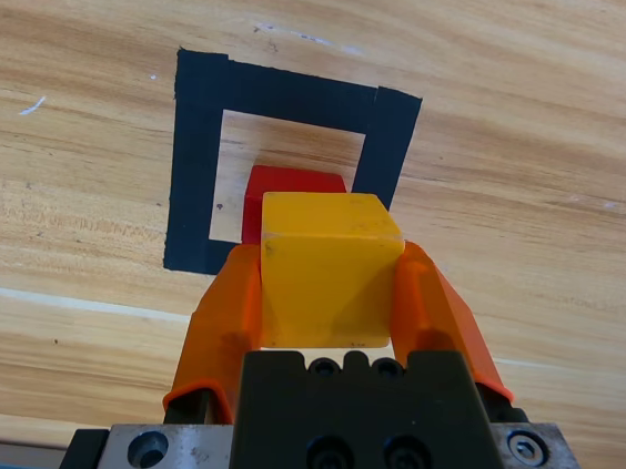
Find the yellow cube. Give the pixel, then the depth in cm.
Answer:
(322,273), 12.8 cm

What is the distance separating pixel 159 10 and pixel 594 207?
214mm

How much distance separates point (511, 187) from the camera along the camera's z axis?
0.671 ft

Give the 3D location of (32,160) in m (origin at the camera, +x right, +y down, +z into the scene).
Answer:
(-0.124, -0.033, 0.189)

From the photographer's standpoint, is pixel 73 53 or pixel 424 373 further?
pixel 73 53

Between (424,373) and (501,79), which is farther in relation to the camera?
(501,79)

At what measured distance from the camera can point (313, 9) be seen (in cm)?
16.8

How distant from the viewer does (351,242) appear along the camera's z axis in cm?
12.4

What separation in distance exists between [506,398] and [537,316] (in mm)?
172

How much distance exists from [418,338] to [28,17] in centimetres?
18.5

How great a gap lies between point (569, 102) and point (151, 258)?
0.205 metres

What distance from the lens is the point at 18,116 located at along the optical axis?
0.594 feet

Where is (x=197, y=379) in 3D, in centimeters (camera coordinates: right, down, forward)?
(-2.4, 3.0, 8.8)

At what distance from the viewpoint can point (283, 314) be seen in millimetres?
135

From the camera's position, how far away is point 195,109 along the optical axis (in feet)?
0.600

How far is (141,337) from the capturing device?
0.767 ft

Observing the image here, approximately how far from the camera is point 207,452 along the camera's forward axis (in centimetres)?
7.3
